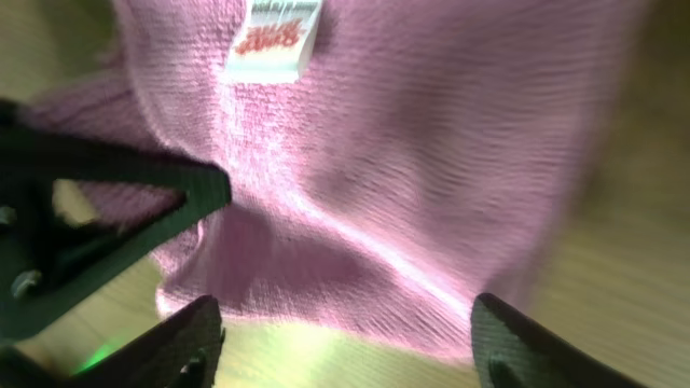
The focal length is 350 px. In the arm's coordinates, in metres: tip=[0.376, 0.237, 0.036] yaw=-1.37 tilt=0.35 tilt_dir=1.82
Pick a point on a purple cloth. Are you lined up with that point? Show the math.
Purple cloth: at (401, 161)
Where the gripper would land: (382, 238)
Offset right in the image: about 0.005 m
Offset up in the image: about 0.032 m
Image right, in the arm's axes = (cos(yaw), sin(yaw)) = (cos(-1.37), sin(-1.37)) = (0.199, -0.980)
Image up, in the arm's axes = (-sin(yaw), cos(yaw)) = (0.980, 0.199)
Move = offset right * image right + offset up * image up = 0.005 * (0.199, -0.980) + 0.032 * (0.980, 0.199) = (0.032, 0.001) m
Goal = tip + move = (0.376, 0.237) + (0.032, 0.001) = (0.408, 0.238) m
Length of the move = sqrt(0.032^2 + 0.001^2) = 0.032 m
Lined up (within 0.02 m)? 0.032 >= 0.02, so no
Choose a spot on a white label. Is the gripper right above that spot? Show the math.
White label: at (270, 55)
Where the gripper would land: (382, 238)
Offset right in the image: about -0.031 m
Offset up in the image: about 0.065 m
Image right, in the arm's axes = (cos(yaw), sin(yaw)) = (cos(-1.37), sin(-1.37)) = (0.199, -0.980)
Image up, in the arm's axes = (-sin(yaw), cos(yaw)) = (0.980, 0.199)
Move = offset right * image right + offset up * image up = -0.031 * (0.199, -0.980) + 0.065 * (0.980, 0.199) = (0.058, 0.043) m
Goal = tip + move = (0.376, 0.237) + (0.058, 0.043) = (0.434, 0.280) m
Length of the move = sqrt(0.058^2 + 0.043^2) = 0.072 m
Lined up (within 0.02 m)? 0.072 >= 0.02, so no
